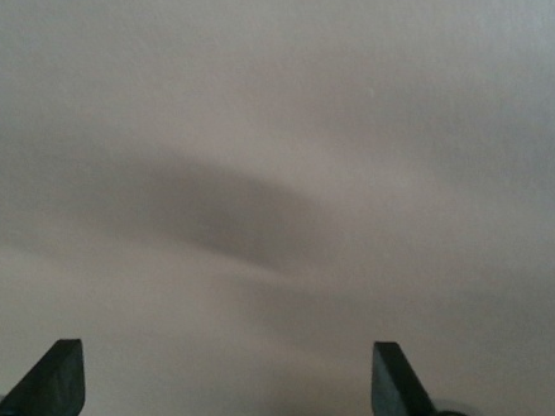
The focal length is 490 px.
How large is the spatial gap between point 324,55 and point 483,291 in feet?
0.394

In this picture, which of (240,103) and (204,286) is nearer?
(240,103)

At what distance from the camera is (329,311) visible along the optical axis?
221 millimetres

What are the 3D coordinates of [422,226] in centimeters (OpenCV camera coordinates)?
(5.8, 0.7, 20.0)

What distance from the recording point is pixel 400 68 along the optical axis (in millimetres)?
174

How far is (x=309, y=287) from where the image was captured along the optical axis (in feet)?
0.710

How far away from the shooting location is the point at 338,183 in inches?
7.67

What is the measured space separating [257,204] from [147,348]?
0.314 feet

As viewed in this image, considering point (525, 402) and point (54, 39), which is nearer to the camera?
point (54, 39)

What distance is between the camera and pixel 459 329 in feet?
0.724

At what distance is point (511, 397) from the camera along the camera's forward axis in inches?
9.25

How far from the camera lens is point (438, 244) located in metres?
0.203

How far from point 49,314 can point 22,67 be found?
0.117 metres

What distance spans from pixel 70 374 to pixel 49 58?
0.115 metres

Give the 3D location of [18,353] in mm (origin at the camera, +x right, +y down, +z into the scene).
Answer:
(-131, 74, 245)

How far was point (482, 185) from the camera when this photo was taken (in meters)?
0.191

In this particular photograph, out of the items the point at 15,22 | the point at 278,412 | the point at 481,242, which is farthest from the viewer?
the point at 278,412

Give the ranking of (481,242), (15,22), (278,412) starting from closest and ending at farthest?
(15,22)
(481,242)
(278,412)

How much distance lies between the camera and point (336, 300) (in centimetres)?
21.8

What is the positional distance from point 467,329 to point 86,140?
0.594ft

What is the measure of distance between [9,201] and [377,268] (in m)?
0.161

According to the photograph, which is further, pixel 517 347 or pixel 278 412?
pixel 278 412

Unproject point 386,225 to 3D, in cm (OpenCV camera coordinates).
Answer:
(4.4, 0.7, 20.1)
